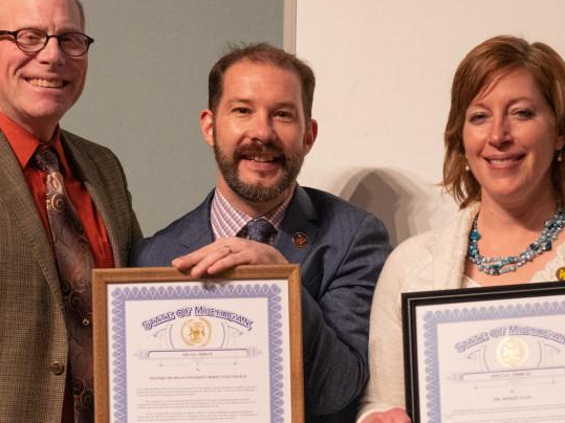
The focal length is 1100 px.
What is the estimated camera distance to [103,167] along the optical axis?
2328 millimetres

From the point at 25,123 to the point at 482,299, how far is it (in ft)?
3.07

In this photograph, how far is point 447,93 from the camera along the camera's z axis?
258cm

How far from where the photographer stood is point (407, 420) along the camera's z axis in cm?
191

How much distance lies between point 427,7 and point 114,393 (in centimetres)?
123

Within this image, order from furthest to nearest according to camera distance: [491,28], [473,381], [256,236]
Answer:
[491,28]
[256,236]
[473,381]

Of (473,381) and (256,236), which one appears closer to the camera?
(473,381)

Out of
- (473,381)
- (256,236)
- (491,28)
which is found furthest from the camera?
(491,28)

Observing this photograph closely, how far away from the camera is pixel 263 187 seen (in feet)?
7.01

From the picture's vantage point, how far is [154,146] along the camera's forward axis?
3007 millimetres

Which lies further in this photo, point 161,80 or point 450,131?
point 161,80

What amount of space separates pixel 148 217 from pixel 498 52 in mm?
1280

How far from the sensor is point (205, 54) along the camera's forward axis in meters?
2.96

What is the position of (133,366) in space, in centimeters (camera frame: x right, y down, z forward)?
(-26, 27, 191)

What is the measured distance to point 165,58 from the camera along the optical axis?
2998mm

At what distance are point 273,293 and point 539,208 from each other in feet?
1.72

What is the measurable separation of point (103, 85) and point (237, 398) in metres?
1.37

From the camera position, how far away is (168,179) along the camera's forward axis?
3.00m

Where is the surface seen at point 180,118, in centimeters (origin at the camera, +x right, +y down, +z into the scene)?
(-27, -25, 299)

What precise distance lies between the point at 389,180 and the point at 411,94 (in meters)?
0.20

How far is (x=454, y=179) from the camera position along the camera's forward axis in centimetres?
218

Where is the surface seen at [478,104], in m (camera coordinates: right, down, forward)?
(0.35, -0.19, 2.03)

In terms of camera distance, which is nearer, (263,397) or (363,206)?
(263,397)
